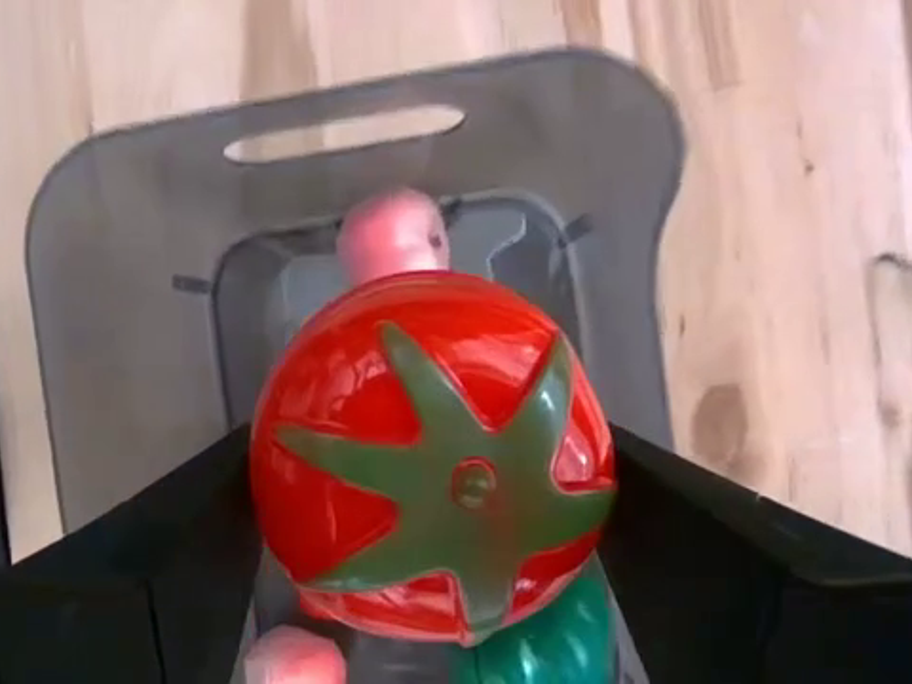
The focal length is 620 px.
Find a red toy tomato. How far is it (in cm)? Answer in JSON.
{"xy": [434, 462], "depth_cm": 7.7}
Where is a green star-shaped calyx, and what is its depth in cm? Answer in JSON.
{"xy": [489, 513], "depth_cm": 7.8}
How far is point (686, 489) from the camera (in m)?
0.077
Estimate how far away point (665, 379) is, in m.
0.197
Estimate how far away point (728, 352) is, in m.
0.195
